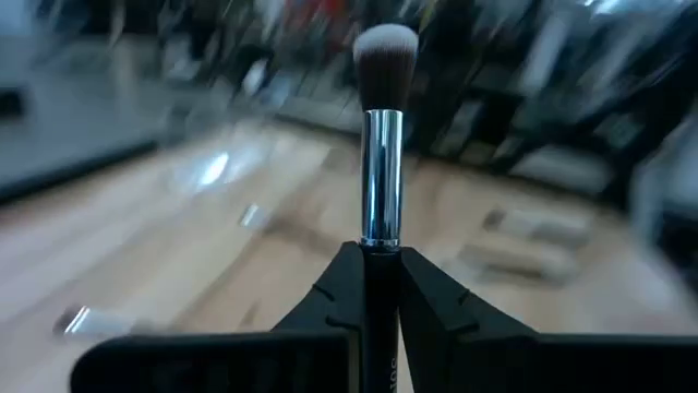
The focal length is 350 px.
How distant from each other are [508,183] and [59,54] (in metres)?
4.225

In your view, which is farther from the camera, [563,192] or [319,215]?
[563,192]

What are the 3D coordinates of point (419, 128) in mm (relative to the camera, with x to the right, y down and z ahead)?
(127, -135, 667)

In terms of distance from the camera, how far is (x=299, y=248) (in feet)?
1.236

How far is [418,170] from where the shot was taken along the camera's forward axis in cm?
65.0

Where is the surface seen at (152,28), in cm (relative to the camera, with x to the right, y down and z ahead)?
(-175.2, -149.5, 306.4)

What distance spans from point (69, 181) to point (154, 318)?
0.824ft

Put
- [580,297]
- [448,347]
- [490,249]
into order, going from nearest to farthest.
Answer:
[448,347] < [580,297] < [490,249]

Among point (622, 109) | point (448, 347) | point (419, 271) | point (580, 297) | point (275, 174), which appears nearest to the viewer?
point (448, 347)

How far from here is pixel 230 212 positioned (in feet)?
1.368

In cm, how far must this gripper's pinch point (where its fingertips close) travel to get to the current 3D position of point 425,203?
43.4

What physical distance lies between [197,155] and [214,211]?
17.0cm

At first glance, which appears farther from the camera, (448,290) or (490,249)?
(490,249)

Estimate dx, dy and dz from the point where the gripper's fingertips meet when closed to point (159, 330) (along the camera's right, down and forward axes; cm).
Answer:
(-15.1, 7.6, 14.7)

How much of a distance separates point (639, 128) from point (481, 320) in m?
0.706

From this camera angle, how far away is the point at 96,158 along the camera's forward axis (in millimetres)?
442

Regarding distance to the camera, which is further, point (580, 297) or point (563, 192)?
point (563, 192)

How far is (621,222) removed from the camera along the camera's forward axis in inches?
23.95

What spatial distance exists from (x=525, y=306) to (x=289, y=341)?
0.382m

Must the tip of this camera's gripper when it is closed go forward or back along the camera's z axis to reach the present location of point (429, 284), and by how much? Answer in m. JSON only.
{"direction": "back", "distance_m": 0.031}

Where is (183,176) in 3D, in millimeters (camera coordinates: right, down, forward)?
(-226, -31, 473)

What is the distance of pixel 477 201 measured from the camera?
0.574 meters

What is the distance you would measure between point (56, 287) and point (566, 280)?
50.7 centimetres

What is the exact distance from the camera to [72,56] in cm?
329.1

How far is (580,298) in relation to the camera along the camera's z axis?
1.271ft

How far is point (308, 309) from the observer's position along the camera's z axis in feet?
0.219

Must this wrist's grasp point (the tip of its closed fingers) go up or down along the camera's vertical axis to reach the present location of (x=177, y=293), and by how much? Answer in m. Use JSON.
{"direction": "down", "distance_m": 0.058}
